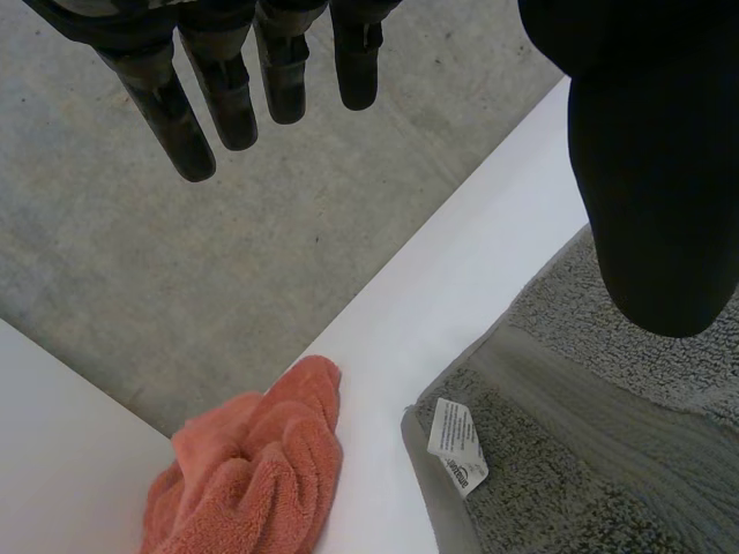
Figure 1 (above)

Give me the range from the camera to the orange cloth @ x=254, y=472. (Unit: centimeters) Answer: 30.3
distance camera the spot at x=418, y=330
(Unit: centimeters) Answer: 41.4
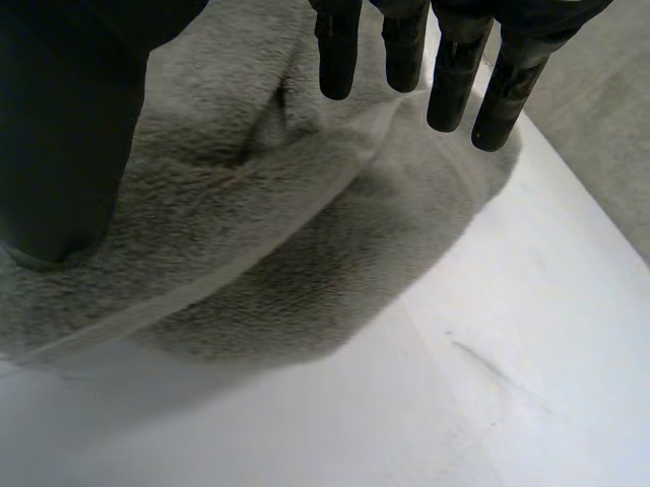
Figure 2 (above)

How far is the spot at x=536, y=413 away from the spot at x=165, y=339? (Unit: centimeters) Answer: 21.0
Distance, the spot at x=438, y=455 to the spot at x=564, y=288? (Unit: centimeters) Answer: 23.8
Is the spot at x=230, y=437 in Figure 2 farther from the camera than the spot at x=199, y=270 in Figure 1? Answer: no
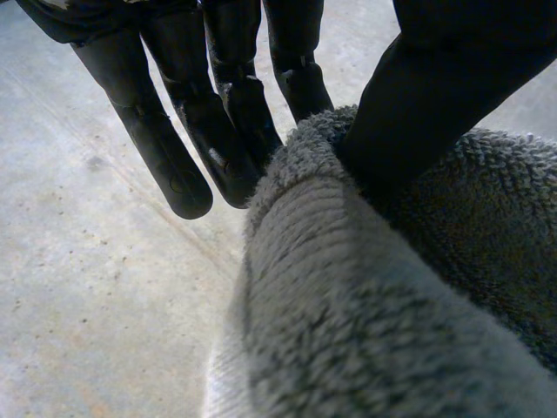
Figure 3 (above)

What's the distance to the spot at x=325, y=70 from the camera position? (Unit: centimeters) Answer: 108.8
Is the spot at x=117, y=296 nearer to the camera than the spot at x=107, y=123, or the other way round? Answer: spot at x=117, y=296
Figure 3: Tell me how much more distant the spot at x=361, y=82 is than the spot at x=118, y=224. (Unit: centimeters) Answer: 28.7
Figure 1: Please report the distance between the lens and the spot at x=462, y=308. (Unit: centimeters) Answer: 38.1
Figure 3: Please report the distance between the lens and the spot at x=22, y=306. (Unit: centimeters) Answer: 69.1
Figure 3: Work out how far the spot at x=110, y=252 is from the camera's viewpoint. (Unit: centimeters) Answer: 75.8
